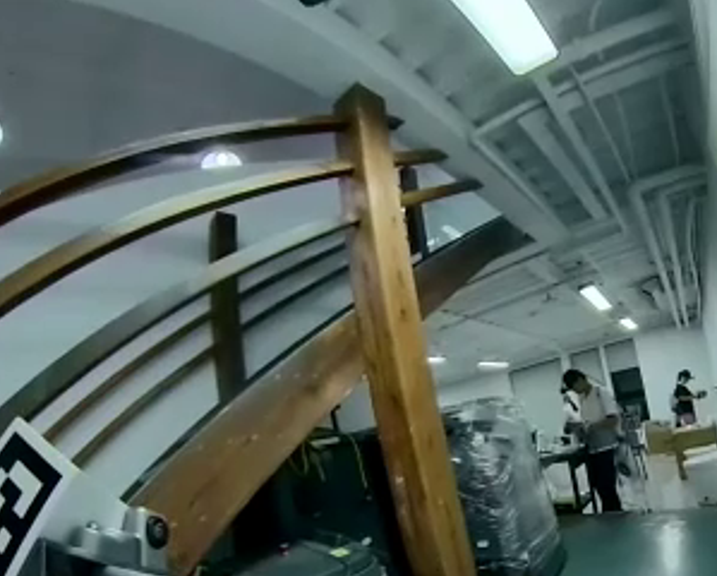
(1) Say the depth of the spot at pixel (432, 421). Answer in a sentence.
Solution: The spot at pixel (432, 421) sits 42.0 inches from the camera.
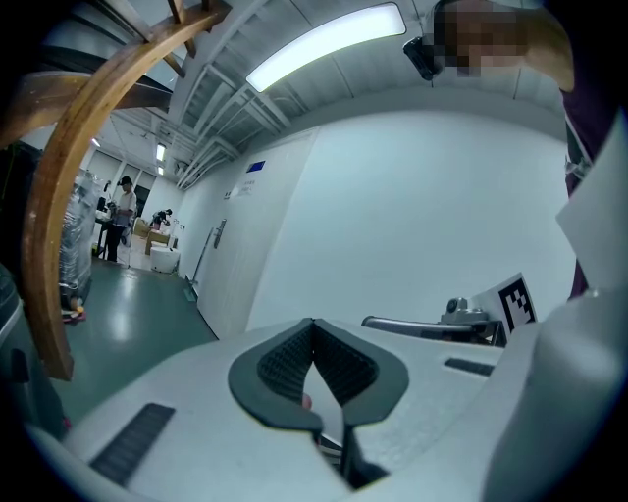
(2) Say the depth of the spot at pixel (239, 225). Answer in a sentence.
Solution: The spot at pixel (239, 225) sits 49.5 inches from the camera.
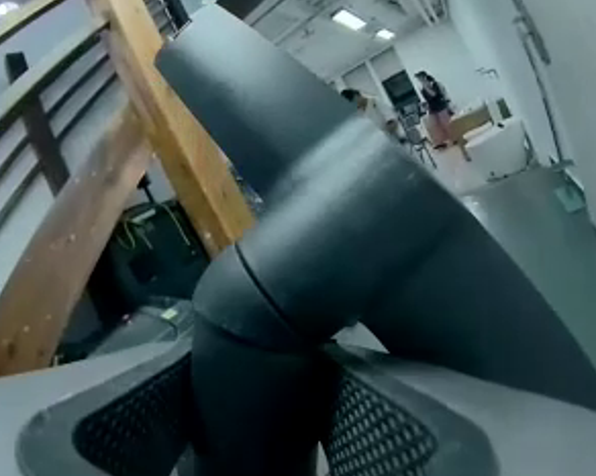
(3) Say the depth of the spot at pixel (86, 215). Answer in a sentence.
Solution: The spot at pixel (86, 215) sits 30.3 inches from the camera.
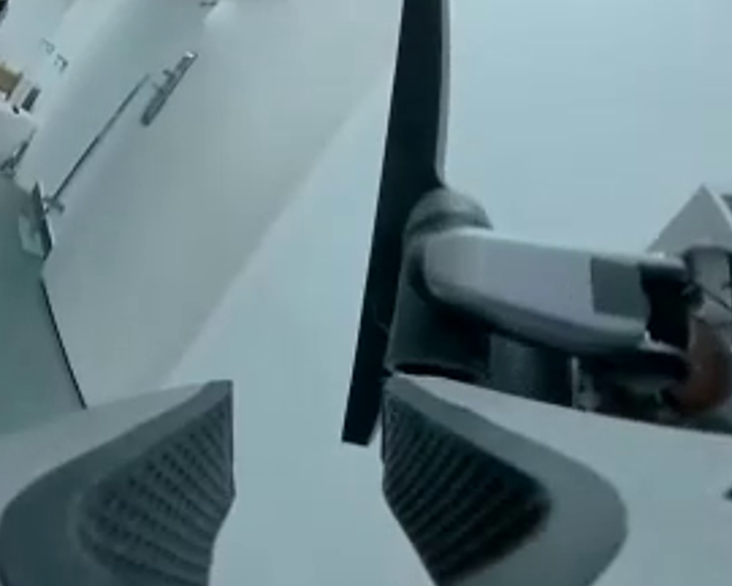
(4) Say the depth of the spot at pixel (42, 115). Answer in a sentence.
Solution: The spot at pixel (42, 115) sits 95.7 inches from the camera.
